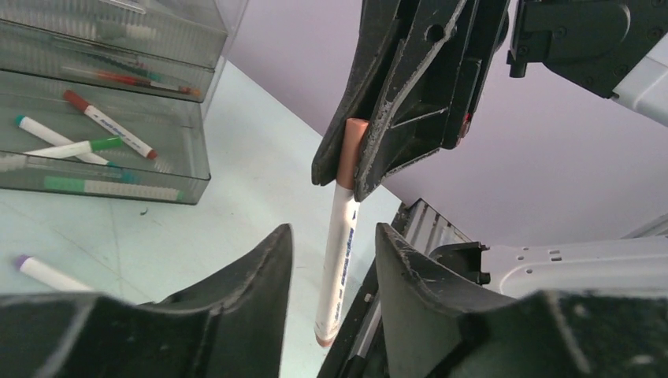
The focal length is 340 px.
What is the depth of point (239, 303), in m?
0.07
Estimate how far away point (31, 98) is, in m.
0.38
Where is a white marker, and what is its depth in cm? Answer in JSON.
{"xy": [101, 118], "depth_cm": 39.2}
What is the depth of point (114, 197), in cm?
35.3
